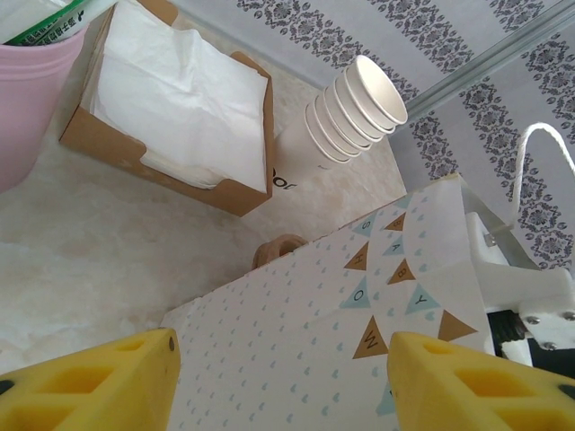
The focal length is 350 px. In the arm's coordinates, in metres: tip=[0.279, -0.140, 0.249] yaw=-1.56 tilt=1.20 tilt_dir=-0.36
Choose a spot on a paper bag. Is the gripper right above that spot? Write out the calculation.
Paper bag: at (284, 347)
Where the gripper would land: (47, 411)
Error right in the picture: about 0.052 m
Error up in the picture: about 0.020 m
Picture right, in the arm's axes = (cos(yaw), sin(yaw)) = (cos(-1.56), sin(-1.56)) = (0.011, -1.000)
Picture up, in the arm's axes = (-sin(yaw), cos(yaw)) = (1.000, 0.011)
Move = error right * picture right + error up * picture up = 0.052 * (0.011, -1.000) + 0.020 * (1.000, 0.011) = (0.021, -0.052) m
Goal = tip + move = (0.279, -0.140) + (0.021, -0.052) = (0.300, -0.192) m
Length of the move = sqrt(0.021^2 + (-0.052)^2) = 0.056 m
Lined up (within 0.02 m)? 0.056 >= 0.02, so no
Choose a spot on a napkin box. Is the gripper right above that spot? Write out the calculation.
Napkin box: at (88, 135)
Where the gripper would land: (47, 411)
Error right in the picture: about -0.049 m, ignoring height (the point only appears right of the landing spot because of the viewpoint)
Error up in the picture: about 0.204 m
Picture right, in the arm's axes = (cos(yaw), sin(yaw)) = (cos(-1.56), sin(-1.56)) = (0.011, -1.000)
Picture up, in the arm's axes = (-sin(yaw), cos(yaw)) = (1.000, 0.011)
Move = error right * picture right + error up * picture up = -0.049 * (0.011, -1.000) + 0.204 * (1.000, 0.011) = (0.203, 0.051) m
Goal = tip + move = (0.279, -0.140) + (0.203, 0.051) = (0.482, -0.089) m
Length of the move = sqrt(0.203^2 + 0.051^2) = 0.209 m
Lined up (within 0.02 m)? 0.209 >= 0.02, so no
